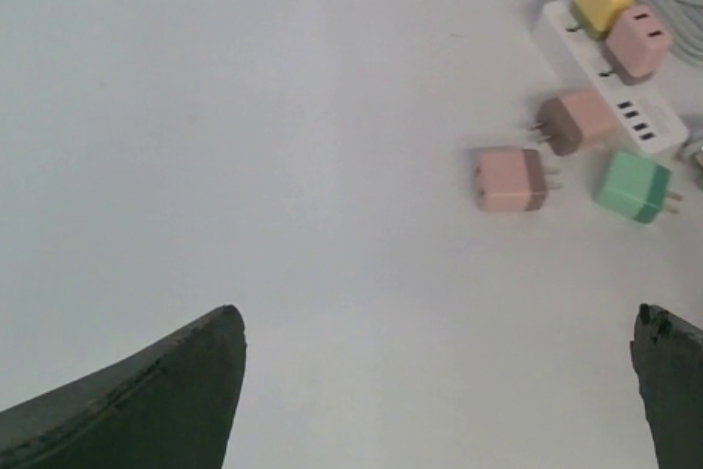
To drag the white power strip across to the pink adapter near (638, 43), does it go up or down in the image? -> up
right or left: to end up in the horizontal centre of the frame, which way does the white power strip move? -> left
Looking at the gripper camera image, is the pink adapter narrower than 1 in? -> no
